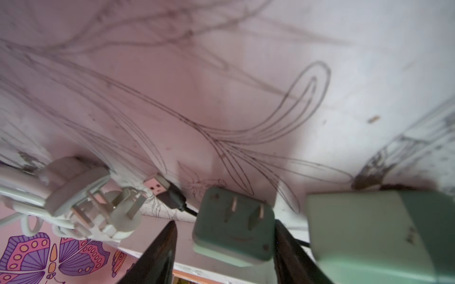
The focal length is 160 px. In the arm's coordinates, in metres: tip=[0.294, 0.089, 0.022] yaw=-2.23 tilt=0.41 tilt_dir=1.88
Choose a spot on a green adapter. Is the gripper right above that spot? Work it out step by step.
Green adapter: at (234, 228)
Going straight down, the gripper lands at: (224, 230)
Offset right in the picture ~ 0.005 m
Offset up in the picture ~ 0.011 m
Picture right, in the arm's axes = (cos(yaw), sin(yaw)) = (cos(-2.23), sin(-2.23)) = (-0.612, -0.790)
Picture up, in the arm's axes = (-sin(yaw), cos(yaw)) = (0.790, -0.612)
Move = offset right * picture right + offset up * picture up = 0.005 * (-0.612, -0.790) + 0.011 * (0.790, -0.612) = (0.006, -0.011) m
Goal = tip + move = (0.294, 0.089) + (0.006, -0.011) = (0.300, 0.078) m
Distance to move = sqrt(0.006**2 + (-0.011)**2) = 0.013 m
Lined up (within 0.02 m)? 0.013 < 0.02, so yes
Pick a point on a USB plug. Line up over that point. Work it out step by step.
USB plug: at (159, 187)
Going straight down, the gripper lands at: (224, 230)
Offset right in the picture ~ -0.046 m
Offset up in the picture ~ 0.009 m
Picture right, in the arm's axes = (cos(yaw), sin(yaw)) = (cos(-2.23), sin(-2.23)) = (-0.612, -0.790)
Picture up, in the arm's axes = (-sin(yaw), cos(yaw)) = (0.790, -0.612)
Move = offset right * picture right + offset up * picture up = -0.046 * (-0.612, -0.790) + 0.009 * (0.790, -0.612) = (0.035, 0.031) m
Goal = tip + move = (0.294, 0.089) + (0.035, 0.031) = (0.329, 0.120) m
Distance to move = sqrt(0.035**2 + 0.031**2) = 0.047 m
Lined up to begin with (within 0.02 m)? 0.047 >= 0.02, so no
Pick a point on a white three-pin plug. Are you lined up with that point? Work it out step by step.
White three-pin plug: at (78, 191)
Going straight down, the gripper lands at: (224, 230)
Offset right in the picture ~ -0.082 m
Offset up in the picture ~ 0.020 m
Picture right, in the arm's axes = (cos(yaw), sin(yaw)) = (cos(-2.23), sin(-2.23)) = (-0.612, -0.790)
Picture up, in the arm's axes = (-sin(yaw), cos(yaw)) = (0.790, -0.612)
Move = offset right * picture right + offset up * picture up = -0.082 * (-0.612, -0.790) + 0.020 * (0.790, -0.612) = (0.066, 0.053) m
Goal = tip + move = (0.294, 0.089) + (0.066, 0.053) = (0.360, 0.142) m
Distance to move = sqrt(0.066**2 + 0.053**2) = 0.085 m
Lined up (within 0.02 m)? 0.085 >= 0.02, so no
